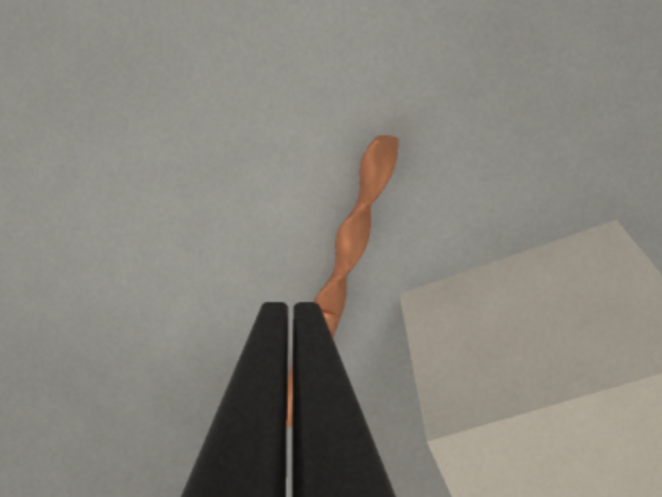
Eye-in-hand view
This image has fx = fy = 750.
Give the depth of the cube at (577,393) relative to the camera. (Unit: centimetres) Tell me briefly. Approximately 12.5 cm.
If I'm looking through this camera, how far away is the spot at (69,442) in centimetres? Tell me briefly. Depth: 19.0 cm.
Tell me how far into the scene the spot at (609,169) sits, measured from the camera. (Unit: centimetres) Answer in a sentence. Its depth is about 15.8 cm.
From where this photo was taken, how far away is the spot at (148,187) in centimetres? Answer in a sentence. The depth is 15.7 cm.
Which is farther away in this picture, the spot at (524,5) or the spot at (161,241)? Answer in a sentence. The spot at (161,241) is farther.
